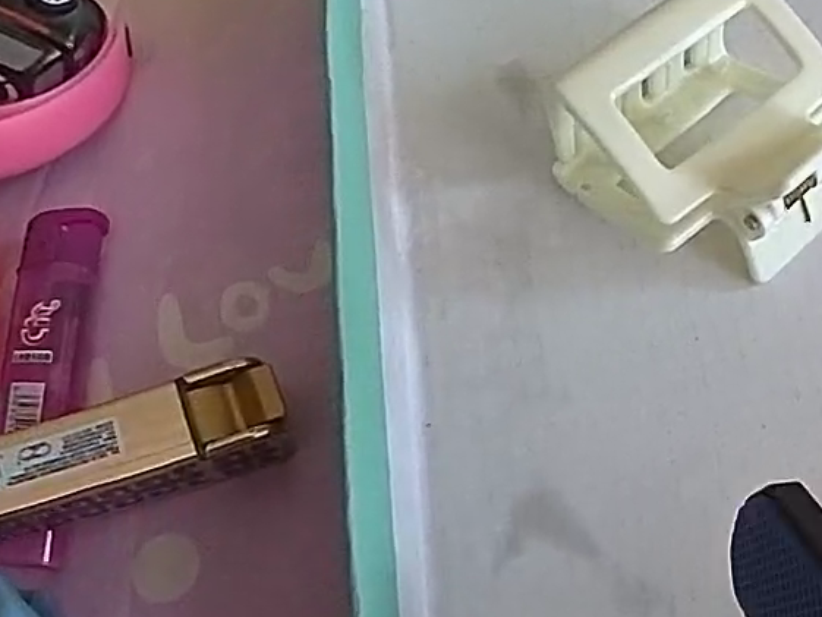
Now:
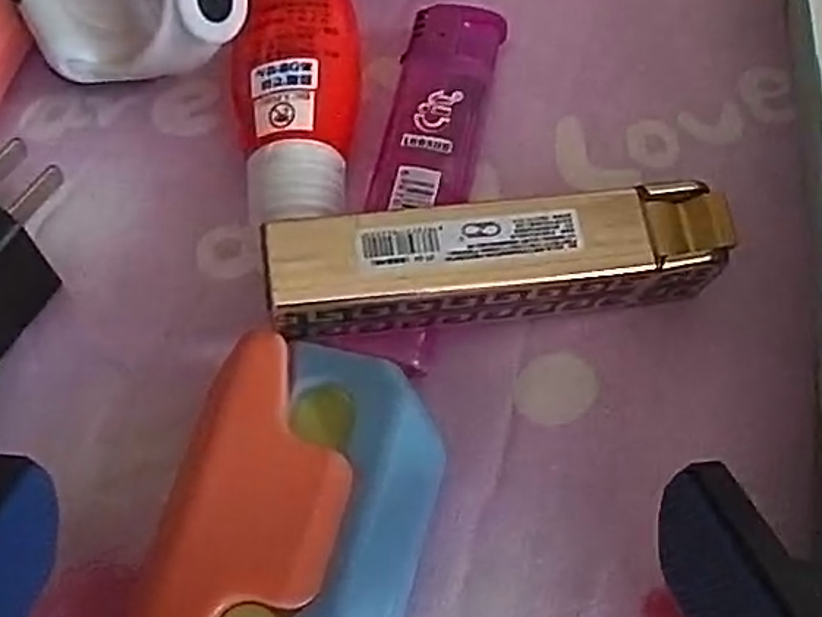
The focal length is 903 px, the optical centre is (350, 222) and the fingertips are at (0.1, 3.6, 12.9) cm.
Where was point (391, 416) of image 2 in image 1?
out of view
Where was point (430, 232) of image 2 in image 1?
out of view
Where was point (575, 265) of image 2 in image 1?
[122, 467]
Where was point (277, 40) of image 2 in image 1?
out of view
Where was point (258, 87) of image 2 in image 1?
out of view
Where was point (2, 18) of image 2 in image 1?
out of view
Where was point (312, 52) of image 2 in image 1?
out of view
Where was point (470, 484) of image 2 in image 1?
out of view
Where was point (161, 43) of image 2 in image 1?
out of view
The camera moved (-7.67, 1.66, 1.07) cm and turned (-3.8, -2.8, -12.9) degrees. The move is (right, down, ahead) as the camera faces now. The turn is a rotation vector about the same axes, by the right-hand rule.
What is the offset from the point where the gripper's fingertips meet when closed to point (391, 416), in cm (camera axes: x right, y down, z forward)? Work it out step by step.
Same point in image 1: out of view, so can't triangulate
Depth by eye ≈ 13.9 cm
Right of the camera = (x - centre x) * depth / focal length = (391 - 350) * 13.9 / 903 = 0.6 cm
Down from the camera = (y - centre y) * depth / focal length = (416 - 222) * 13.9 / 903 = 3.0 cm
From the fingertips = (right, down, depth) - fingertips = (0.6, 3.0, 13.9) - (0.1, 3.6, 12.9) = (0.5, -0.6, 1.0) cm
If I closed now, would that point be between the fingertips? maybe
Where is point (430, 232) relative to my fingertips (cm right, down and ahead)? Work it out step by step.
Same point in image 1: out of view, so can't triangulate
Depth by eye ≈ 14.4 cm
Right of the camera = (x - centre x) * depth / focal length = (430 - 350) * 14.4 / 903 = 1.3 cm
Down from the camera = (y - centre y) * depth / focal length = (232 - 222) * 14.4 / 903 = 0.2 cm
From the fingertips = (right, down, depth) - fingertips = (1.3, 0.2, 14.4) - (0.1, 3.6, 12.9) = (1.2, -3.4, 1.5) cm
If I closed now, would that point be between the fingertips? no
